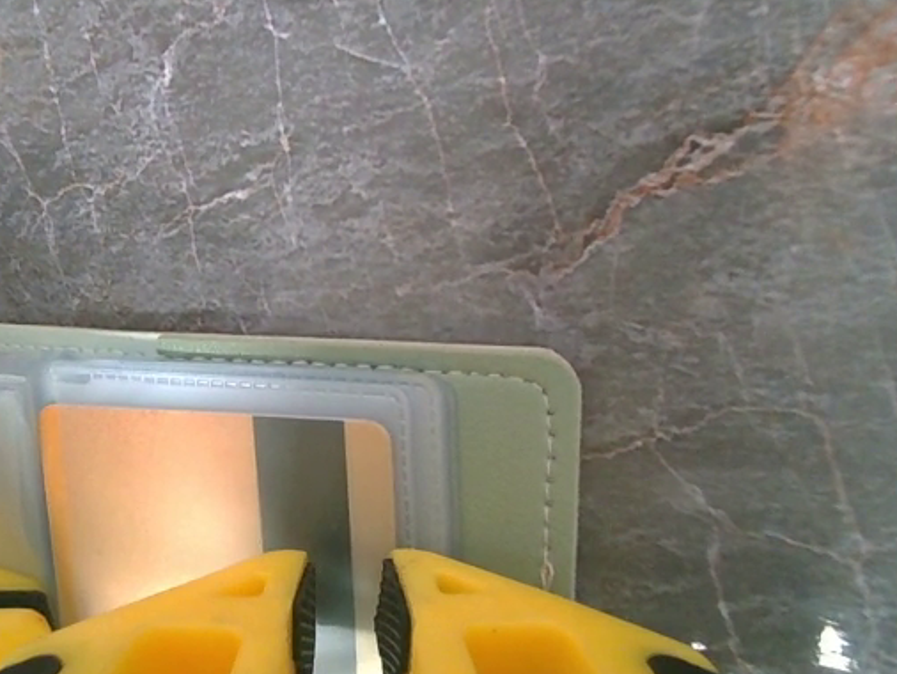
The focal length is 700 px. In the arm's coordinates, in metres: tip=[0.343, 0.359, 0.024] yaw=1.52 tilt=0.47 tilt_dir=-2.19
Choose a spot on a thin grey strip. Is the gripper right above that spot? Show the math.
Thin grey strip: pixel (325, 493)
Going straight down, the gripper lands at: (352, 579)
Gap right in the image ≈ -0.004 m
Gap up in the image ≈ 0.012 m
Image right, in the arm's axes = (cos(yaw), sin(yaw)) = (cos(1.52), sin(1.52)) = (0.051, 0.999)
Image up, in the arm's axes = (-sin(yaw), cos(yaw)) = (-0.999, 0.051)
Move = gap right × image right + gap up × image up = -0.004 × (0.051, 0.999) + 0.012 × (-0.999, 0.051) = (-0.012, -0.003) m
New position = tip + move = (0.343, 0.359) + (-0.012, -0.003) = (0.331, 0.356) m
Length of the move = √((-0.012)² + (-0.003)²) = 0.012 m
Lined up (within 0.02 m)? 0.012 < 0.02, so yes
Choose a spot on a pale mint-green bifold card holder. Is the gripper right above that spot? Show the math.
Pale mint-green bifold card holder: pixel (502, 431)
Going straight down, the gripper lands at: (352, 579)
Gap right in the image ≈ 0.019 m
Gap up in the image ≈ 0.022 m
Image right, in the arm's axes = (cos(yaw), sin(yaw)) = (cos(1.52), sin(1.52)) = (0.051, 0.999)
Image up, in the arm's axes = (-sin(yaw), cos(yaw)) = (-0.999, 0.051)
Move = gap right × image right + gap up × image up = 0.019 × (0.051, 0.999) + 0.022 × (-0.999, 0.051) = (-0.021, 0.020) m
New position = tip + move = (0.343, 0.359) + (-0.021, 0.020) = (0.322, 0.379) m
Length of the move = √((-0.021)² + 0.020²) = 0.029 m
Lined up (within 0.02 m)? 0.029 ≥ 0.02, so no
